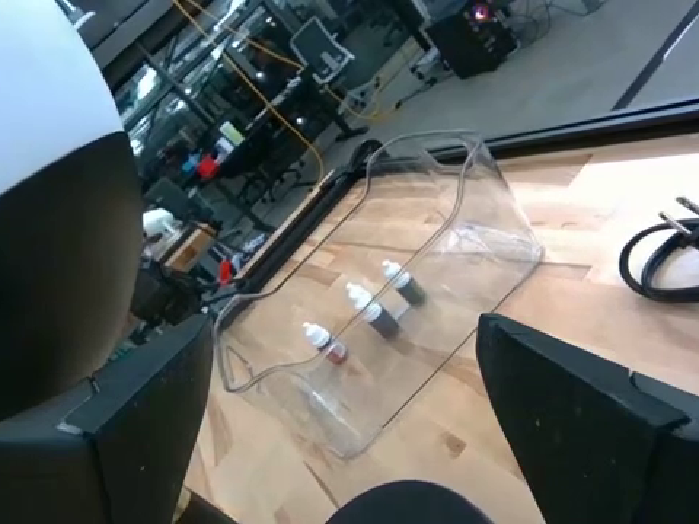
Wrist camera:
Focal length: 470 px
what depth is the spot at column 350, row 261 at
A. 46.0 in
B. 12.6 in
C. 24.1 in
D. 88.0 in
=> C
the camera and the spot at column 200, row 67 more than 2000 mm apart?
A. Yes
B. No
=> A
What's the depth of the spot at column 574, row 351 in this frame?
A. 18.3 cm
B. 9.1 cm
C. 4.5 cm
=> B
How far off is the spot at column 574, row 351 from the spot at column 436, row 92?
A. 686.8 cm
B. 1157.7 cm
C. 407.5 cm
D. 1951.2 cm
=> C
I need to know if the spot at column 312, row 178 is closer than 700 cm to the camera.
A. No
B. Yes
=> B
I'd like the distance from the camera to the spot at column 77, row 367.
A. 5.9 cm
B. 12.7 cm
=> B
